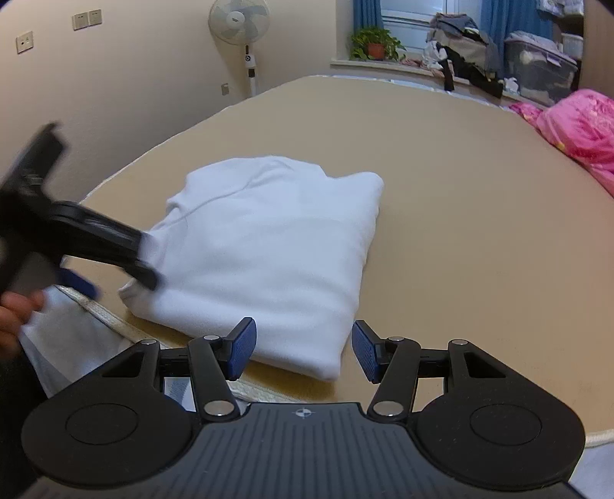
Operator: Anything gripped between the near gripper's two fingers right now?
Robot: No, nothing gripped
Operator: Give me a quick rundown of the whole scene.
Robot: A bedroom with a large tan bed surface and a white pillow or folded cloth lying near its edge. A second black gripper, held by a hand, comes in from the left. A fan, a potted plant, a storage bin and some pink fabric are around the far side.
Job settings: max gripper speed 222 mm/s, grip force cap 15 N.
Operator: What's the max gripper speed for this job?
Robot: 222 mm/s
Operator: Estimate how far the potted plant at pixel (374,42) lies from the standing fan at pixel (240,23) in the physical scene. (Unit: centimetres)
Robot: About 107.0 centimeters
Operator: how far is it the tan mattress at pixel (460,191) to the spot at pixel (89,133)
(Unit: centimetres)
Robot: About 166.3 centimeters
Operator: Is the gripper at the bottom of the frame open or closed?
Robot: Open
